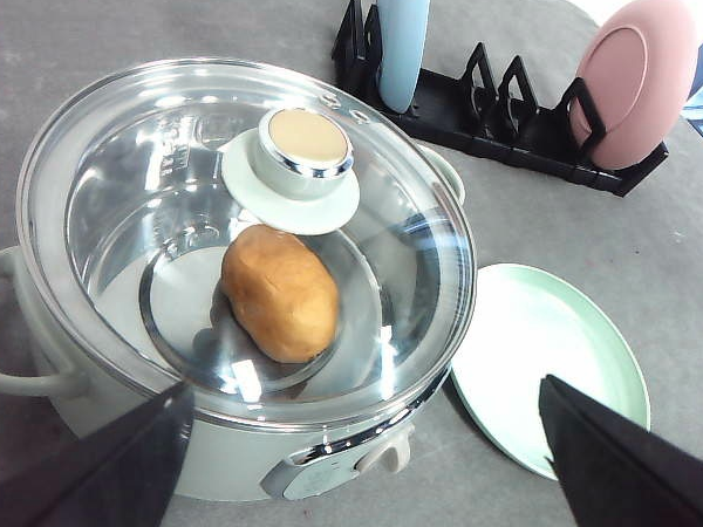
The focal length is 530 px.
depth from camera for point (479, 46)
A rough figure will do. 65 centimeters.
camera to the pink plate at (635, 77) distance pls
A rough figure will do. 58 centimeters.
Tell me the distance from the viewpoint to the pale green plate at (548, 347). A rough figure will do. 50 centimeters.
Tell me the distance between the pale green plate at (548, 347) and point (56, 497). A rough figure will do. 48 centimeters.
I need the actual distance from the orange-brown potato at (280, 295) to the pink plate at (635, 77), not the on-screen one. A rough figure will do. 50 centimeters.
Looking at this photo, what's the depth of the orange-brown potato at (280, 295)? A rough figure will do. 31 centimeters.
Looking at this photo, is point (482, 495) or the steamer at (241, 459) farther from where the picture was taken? Point (482, 495).
